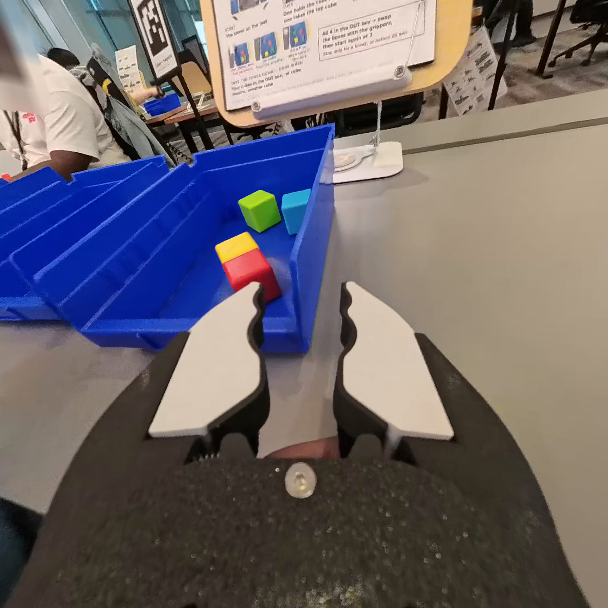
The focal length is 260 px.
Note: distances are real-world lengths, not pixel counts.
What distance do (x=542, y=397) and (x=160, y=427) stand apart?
20.9 cm

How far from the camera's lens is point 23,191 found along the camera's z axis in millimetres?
686

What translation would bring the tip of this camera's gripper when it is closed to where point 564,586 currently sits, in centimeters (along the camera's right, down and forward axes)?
(4.2, 5.5, -10.3)

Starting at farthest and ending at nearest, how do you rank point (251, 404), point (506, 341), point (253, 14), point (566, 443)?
point (253, 14) > point (506, 341) > point (566, 443) > point (251, 404)

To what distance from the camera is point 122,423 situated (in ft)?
0.205

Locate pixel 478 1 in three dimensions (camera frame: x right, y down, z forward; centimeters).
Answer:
(248.6, -430.8, 363.2)

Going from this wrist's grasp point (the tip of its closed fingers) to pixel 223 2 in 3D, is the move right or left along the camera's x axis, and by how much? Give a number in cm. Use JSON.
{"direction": "left", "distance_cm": 11.0}

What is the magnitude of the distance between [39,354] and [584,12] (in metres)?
5.188

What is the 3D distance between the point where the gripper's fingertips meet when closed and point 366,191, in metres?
0.322

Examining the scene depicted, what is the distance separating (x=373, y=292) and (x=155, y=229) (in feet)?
0.851

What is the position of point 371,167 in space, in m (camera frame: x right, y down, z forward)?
(0.119, -0.241, 0.450)

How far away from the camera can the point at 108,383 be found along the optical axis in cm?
24.2

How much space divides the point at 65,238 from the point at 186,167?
17.3cm

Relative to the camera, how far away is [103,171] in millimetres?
459

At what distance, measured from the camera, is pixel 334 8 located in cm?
31.7

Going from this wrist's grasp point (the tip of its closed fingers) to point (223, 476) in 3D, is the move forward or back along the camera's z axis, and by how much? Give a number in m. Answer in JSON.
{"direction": "back", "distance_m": 0.094}

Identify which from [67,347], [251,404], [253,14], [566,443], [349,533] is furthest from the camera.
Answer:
[253,14]

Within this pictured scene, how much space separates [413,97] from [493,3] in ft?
14.612

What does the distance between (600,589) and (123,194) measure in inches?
20.56

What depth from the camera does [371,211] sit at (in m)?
0.356

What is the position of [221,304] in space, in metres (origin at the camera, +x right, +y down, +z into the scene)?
(-0.034, 0.000, 0.106)

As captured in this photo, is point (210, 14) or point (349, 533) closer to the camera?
point (349, 533)

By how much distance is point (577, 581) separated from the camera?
10.9 cm

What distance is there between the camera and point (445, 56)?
0.306 metres

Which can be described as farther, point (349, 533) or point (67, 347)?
point (67, 347)

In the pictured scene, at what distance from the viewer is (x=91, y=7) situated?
165.72 inches
